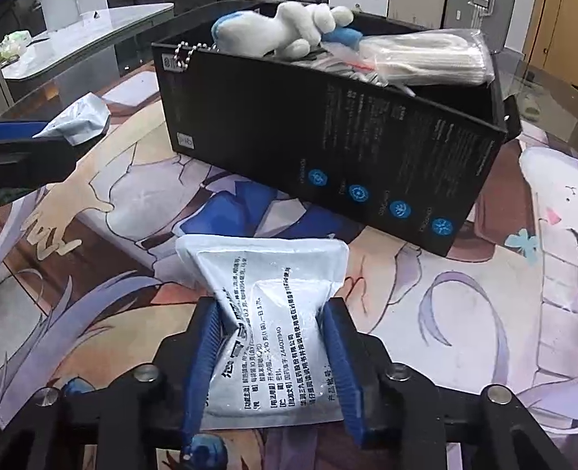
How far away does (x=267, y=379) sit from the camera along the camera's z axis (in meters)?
0.106

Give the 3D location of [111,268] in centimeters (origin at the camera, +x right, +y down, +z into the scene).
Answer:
(-8.5, 1.7, 15.0)

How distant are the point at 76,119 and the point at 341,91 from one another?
0.110 metres

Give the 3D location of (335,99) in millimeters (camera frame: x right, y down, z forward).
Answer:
(20, -55, 134)

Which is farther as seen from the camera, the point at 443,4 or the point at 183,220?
the point at 443,4

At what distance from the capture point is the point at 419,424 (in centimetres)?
6.0

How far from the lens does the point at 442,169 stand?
131mm

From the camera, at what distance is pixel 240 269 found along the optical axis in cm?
12.6

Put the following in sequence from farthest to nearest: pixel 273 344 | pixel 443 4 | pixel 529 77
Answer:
pixel 443 4, pixel 529 77, pixel 273 344

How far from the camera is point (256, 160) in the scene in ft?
0.595

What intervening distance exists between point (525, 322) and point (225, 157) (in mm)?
183

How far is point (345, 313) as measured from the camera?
10.8 centimetres

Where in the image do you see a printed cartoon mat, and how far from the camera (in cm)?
(508, 283), 15.0 cm

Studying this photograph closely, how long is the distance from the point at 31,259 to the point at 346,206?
0.172m

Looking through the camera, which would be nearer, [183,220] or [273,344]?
[273,344]

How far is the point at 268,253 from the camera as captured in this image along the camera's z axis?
13.1 cm

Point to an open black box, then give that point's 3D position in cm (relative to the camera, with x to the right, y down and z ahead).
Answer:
[328,148], at (1.8, -3.9, 15.4)

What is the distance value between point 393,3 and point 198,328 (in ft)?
6.364

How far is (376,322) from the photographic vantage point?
13.8 cm
